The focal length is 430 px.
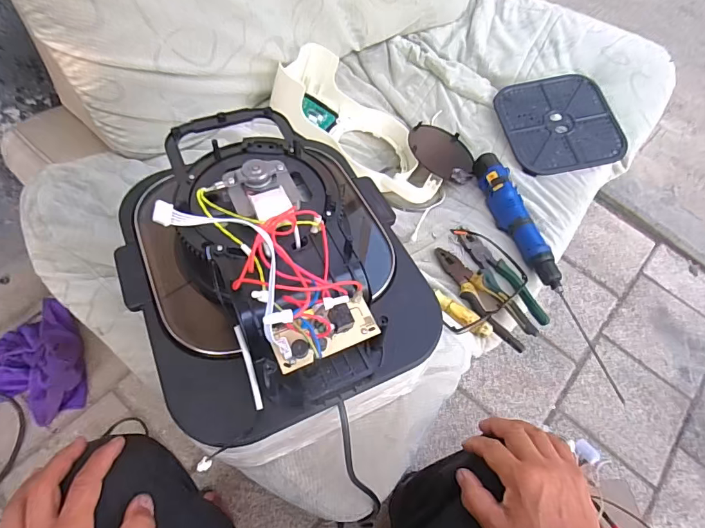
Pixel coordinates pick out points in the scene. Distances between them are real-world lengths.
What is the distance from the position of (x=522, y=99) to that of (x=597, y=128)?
151 millimetres

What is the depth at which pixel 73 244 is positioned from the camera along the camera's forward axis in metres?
0.565

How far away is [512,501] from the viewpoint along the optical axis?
1.351 feet

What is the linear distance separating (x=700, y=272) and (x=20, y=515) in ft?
4.800

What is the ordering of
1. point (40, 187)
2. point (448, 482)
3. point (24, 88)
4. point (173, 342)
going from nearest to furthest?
point (173, 342) → point (448, 482) → point (40, 187) → point (24, 88)

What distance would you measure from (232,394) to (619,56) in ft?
3.197

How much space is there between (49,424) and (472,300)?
2.771 feet

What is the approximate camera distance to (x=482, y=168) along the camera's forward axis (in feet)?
2.470

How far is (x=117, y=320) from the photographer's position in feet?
1.852

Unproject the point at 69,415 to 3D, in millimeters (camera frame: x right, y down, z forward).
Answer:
(-567, 304, 857)

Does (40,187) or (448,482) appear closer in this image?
(448,482)

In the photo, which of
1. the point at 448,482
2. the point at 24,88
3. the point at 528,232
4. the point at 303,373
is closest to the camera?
the point at 303,373

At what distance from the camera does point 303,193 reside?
0.443 meters

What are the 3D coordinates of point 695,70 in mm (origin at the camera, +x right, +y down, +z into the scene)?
(1241, -700, 1548)

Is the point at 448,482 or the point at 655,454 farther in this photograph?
the point at 655,454

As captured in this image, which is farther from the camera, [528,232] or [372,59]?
[372,59]

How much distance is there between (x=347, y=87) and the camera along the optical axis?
86.7 cm

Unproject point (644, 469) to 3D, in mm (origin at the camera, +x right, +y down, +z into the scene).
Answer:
(625, 441, 914)

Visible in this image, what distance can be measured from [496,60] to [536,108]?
148 millimetres

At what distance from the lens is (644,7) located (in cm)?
170.5

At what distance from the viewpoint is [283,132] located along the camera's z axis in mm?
483

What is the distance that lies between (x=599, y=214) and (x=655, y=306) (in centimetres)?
28.6

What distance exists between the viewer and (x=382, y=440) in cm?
49.6
